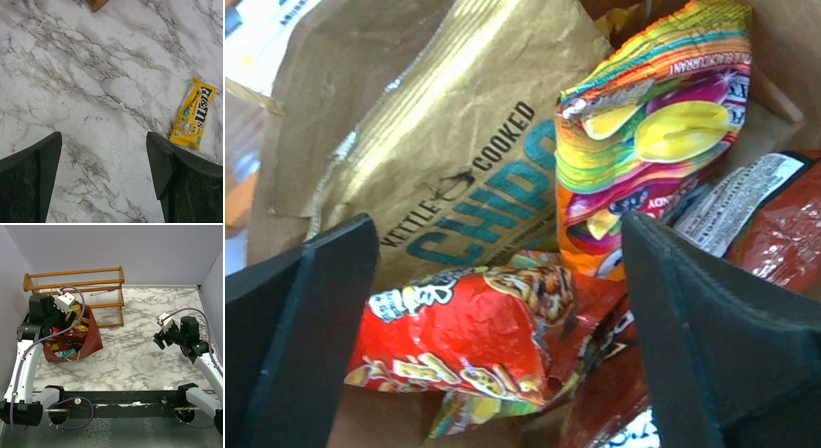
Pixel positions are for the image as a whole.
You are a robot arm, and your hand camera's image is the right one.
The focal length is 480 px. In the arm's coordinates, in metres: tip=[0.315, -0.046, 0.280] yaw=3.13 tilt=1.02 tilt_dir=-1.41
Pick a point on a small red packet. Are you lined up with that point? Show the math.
Small red packet: pixel (480, 335)
Where the gripper would land if lowered vertically: (556, 223)
Offset right in the picture ≈ -0.022 m
Offset up in the picture ≈ -0.043 m
Picture right, in the arm's axes = (cos(yaw), sin(yaw)) = (cos(3.13), sin(3.13)) = (-1.000, 0.012)
Picture up, in the arm's axes = (-sin(yaw), cos(yaw)) = (-0.012, -1.000)
Move = offset right · picture right + offset up · picture up = -0.022 · (-1.000, 0.012) + (-0.043) · (-0.012, -1.000) = (0.023, 0.043) m
Target = tip + move = (0.315, -0.046) + (0.023, 0.043) = (0.338, -0.003) m
Distance to move = √(0.023² + 0.043²) = 0.049 m
Lined up (within 0.02 m)? 0.049 ≥ 0.02, so no
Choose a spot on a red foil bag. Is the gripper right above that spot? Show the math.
Red foil bag: pixel (811, 219)
Where the gripper would land if lowered vertically: (556, 223)
Offset right in the picture ≈ 0.102 m
Offset up in the picture ≈ 0.001 m
Picture right, in the arm's axes = (cos(yaw), sin(yaw)) = (cos(3.13), sin(3.13)) = (-1.000, 0.012)
Picture up, in the arm's axes = (-sin(yaw), cos(yaw)) = (-0.012, -1.000)
Move = offset right · picture right + offset up · picture up = 0.102 · (-1.000, 0.012) + 0.001 · (-0.012, -1.000) = (-0.102, 0.000) m
Target = tip + move = (0.315, -0.046) + (-0.102, 0.000) = (0.213, -0.046) m
Distance to move = √((-0.102)² + 0.000²) = 0.102 m
Lined up (within 0.02 m)? 0.102 ≥ 0.02, so no
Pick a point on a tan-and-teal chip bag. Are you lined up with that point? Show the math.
Tan-and-teal chip bag: pixel (456, 145)
Where the gripper would land if lowered vertically: (556, 223)
Offset right in the picture ≈ -0.038 m
Offset up in the picture ≈ 0.036 m
Picture right, in the arm's axes = (cos(yaw), sin(yaw)) = (cos(3.13), sin(3.13)) = (-1.000, 0.012)
Picture up, in the arm's axes = (-sin(yaw), cos(yaw)) = (-0.012, -1.000)
Move = offset right · picture right + offset up · picture up = -0.038 · (-1.000, 0.012) + 0.036 · (-0.012, -1.000) = (0.038, -0.036) m
Target = tip + move = (0.315, -0.046) + (0.038, -0.036) = (0.353, -0.082) m
Distance to move = √(0.038² + (-0.036)²) = 0.052 m
Lined up (within 0.02 m)? 0.052 ≥ 0.02, so no
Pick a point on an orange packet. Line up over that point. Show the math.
Orange packet: pixel (652, 133)
Where the gripper would land if lowered vertically: (556, 223)
Offset right in the picture ≈ 0.047 m
Offset up in the picture ≈ 0.042 m
Picture right, in the arm's axes = (cos(yaw), sin(yaw)) = (cos(3.13), sin(3.13)) = (-1.000, 0.012)
Picture up, in the arm's axes = (-sin(yaw), cos(yaw)) = (-0.012, -1.000)
Move = offset right · picture right + offset up · picture up = 0.047 · (-1.000, 0.012) + 0.042 · (-0.012, -1.000) = (-0.048, -0.041) m
Target = tip + move = (0.315, -0.046) + (-0.048, -0.041) = (0.267, -0.087) m
Distance to move = √((-0.048)² + (-0.041)²) = 0.063 m
Lined up already (within 0.02 m)? 0.063 ≥ 0.02, so no
